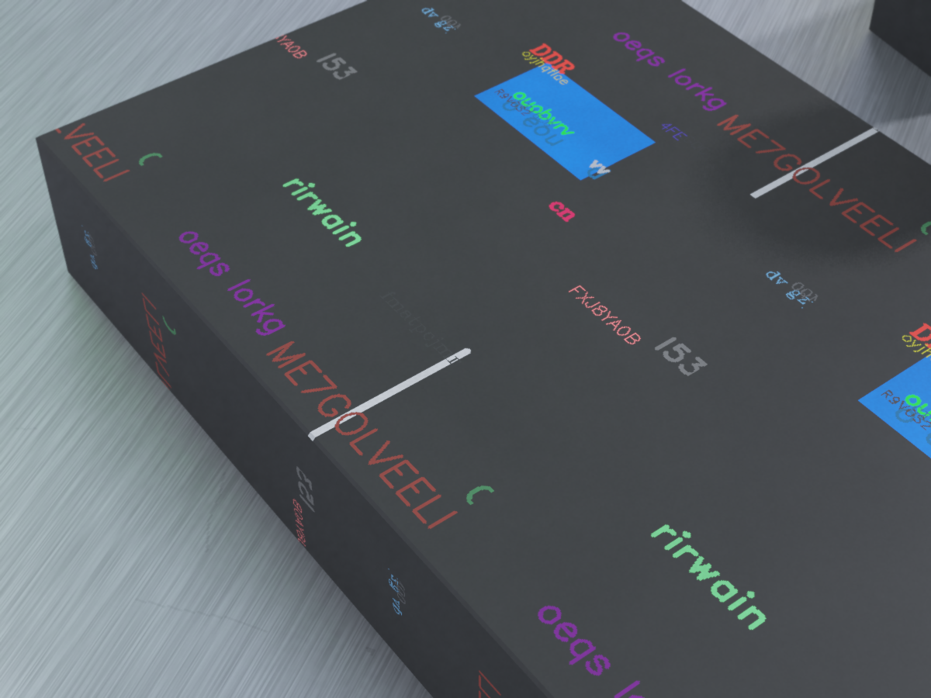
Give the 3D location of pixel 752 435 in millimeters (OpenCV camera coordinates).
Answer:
(68, 21, 384)

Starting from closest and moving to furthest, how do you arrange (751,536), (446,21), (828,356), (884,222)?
1. (751,536)
2. (828,356)
3. (884,222)
4. (446,21)

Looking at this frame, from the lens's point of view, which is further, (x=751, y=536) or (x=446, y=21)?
(x=446, y=21)

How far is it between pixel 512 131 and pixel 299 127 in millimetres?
62

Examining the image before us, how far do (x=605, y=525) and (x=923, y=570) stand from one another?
71 mm

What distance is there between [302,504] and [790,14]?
30.0cm

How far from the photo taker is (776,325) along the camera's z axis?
410 mm

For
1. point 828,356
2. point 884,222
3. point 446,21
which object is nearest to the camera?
point 828,356

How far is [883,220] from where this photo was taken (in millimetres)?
438

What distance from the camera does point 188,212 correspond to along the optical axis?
44.1 cm

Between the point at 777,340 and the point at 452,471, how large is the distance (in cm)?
9.2

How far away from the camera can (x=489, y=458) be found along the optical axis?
379 mm

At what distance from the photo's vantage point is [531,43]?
0.496m

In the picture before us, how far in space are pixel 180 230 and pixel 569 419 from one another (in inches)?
4.84

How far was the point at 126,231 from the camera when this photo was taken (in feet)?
1.429

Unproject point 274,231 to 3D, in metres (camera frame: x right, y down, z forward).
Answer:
(-0.052, -0.032, 0.435)

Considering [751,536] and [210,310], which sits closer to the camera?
[751,536]

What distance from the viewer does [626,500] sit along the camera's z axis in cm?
37.0

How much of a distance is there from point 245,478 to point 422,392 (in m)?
0.075

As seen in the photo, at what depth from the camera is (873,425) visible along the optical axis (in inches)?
15.19

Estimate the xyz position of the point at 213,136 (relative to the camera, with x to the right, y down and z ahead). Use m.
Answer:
(-0.072, -0.061, 0.465)

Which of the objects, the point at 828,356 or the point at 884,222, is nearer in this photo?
the point at 828,356

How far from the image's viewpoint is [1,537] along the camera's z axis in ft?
1.415
